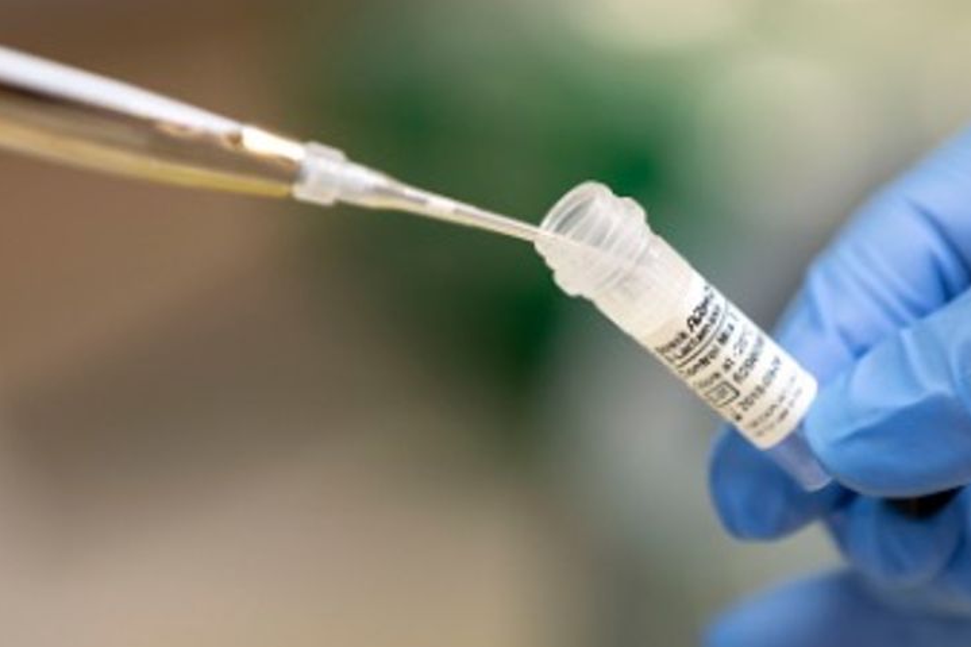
sensor-to-plastic microcentrifuge tube distance (millimeters):
255
the white label on vial distance from lens (millimeters):
259
the point at 802,640 or the clear plastic pipette tip in front:
clear plastic pipette tip
farther object (the point at 43,127 | the point at 852,314):
point at 852,314
depth reading for the point at 941,551 (millimeters):
301
